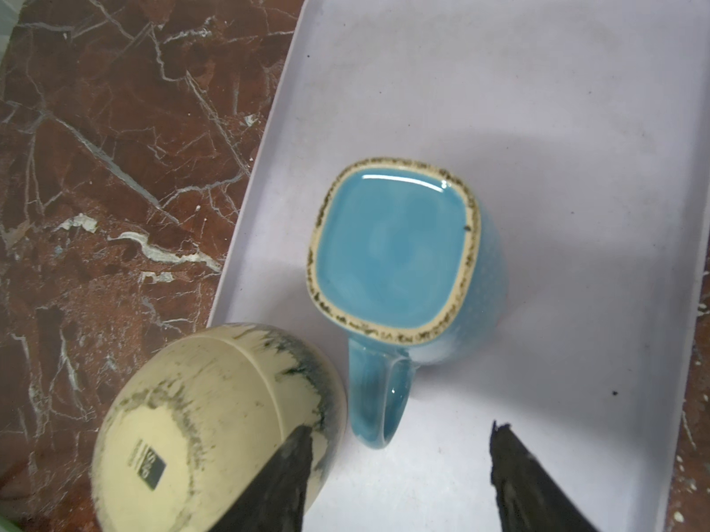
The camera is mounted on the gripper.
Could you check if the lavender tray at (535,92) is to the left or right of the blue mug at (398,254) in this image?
right
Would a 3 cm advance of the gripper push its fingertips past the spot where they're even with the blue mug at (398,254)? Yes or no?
yes
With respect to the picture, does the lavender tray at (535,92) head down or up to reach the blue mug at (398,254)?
down
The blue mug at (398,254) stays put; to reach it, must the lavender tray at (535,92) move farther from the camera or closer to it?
closer
